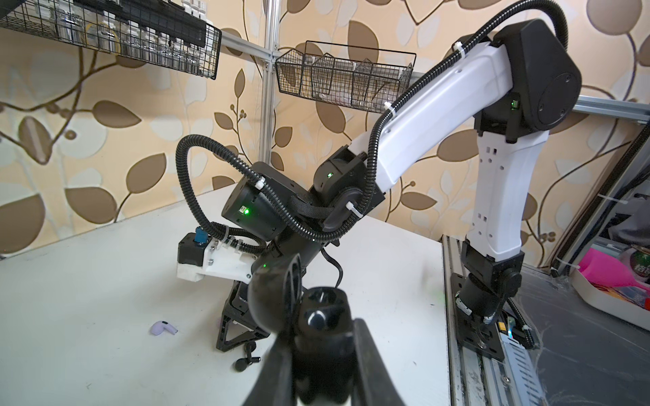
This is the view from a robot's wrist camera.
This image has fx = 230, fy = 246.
Operator: How much farther than the black case at pixel (322,316) is the spot at (500,193) from the camera (inches)? A rough figure will do. Just the number.
Robot: 10
Operator: Now determine: the spot at (314,88) or the spot at (367,194), which is farther from the camera?
Robot: spot at (314,88)
Operator: I want to know how far the spot at (430,113) is from the camera. (in inches) A rough figure will do. Just the number.
Robot: 10
Operator: What is the direct line distance between the spot at (314,88) and the black case at pixel (322,316) (inches)? A rough figure will do. Just the number.
Robot: 30
Operator: depth of the spot at (561,263)
(in inches) A rough figure will do. Just the number.
Robot: 24
Operator: Give the depth of the spot at (228,390) relative to the camera. (in inches) A rough figure will do. Just the number.
Robot: 11
